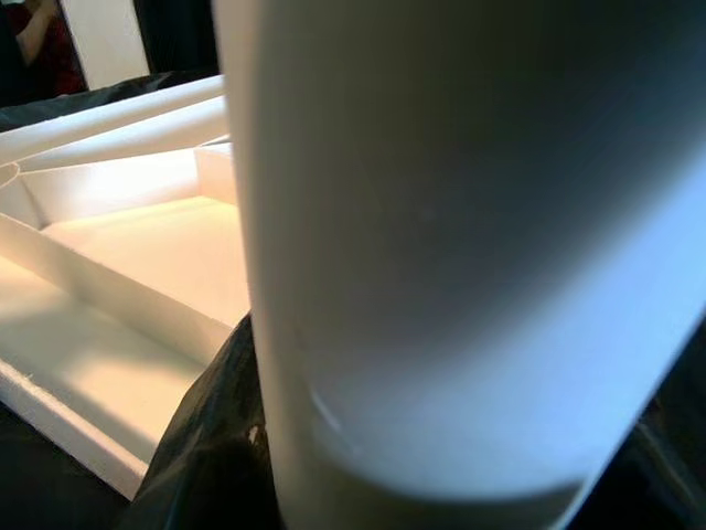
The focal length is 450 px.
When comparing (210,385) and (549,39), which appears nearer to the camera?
(549,39)

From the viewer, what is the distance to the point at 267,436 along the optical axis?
63mm

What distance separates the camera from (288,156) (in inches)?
2.39

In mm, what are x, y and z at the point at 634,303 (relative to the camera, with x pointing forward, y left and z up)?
(62, -39, -6)

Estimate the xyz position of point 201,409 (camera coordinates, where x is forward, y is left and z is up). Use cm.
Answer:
(6.2, 2.1, -2.1)

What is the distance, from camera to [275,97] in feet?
0.202

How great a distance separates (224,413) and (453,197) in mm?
42

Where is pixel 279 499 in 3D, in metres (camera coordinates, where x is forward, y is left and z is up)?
(0.063, 0.011, -0.034)

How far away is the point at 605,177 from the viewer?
1.95 inches

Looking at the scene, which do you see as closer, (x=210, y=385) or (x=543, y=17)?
(x=543, y=17)

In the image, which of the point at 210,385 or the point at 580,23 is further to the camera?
the point at 210,385

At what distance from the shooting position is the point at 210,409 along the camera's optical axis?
6.2 cm

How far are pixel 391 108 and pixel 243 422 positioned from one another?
0.148ft

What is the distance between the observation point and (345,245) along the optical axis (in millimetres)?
55

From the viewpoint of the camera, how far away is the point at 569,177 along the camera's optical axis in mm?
49

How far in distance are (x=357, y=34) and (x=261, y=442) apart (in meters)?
0.053

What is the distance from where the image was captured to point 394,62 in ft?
0.157

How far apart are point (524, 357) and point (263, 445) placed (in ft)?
0.121

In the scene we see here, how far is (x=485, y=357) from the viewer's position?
0.181ft

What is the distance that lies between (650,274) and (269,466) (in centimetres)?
5.9
